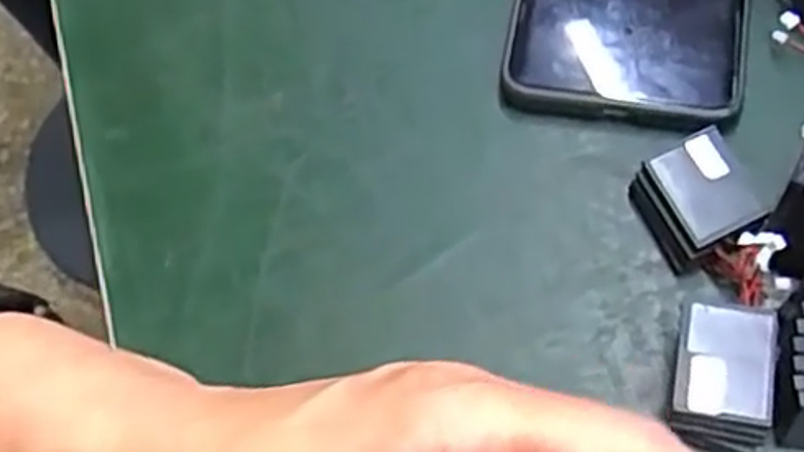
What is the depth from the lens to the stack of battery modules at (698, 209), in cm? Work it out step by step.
Edges: (641, 163), (700, 262)
True size across the line of sight: about 3.4 cm
Apparent size = sqrt((700 - 641)^2 + (262 - 163)^2) = 115 px
Focal length: about 1000 px
Distance = focal length * true size / apparent size = 1000 * 3.4 / 115 = 29.6 cm
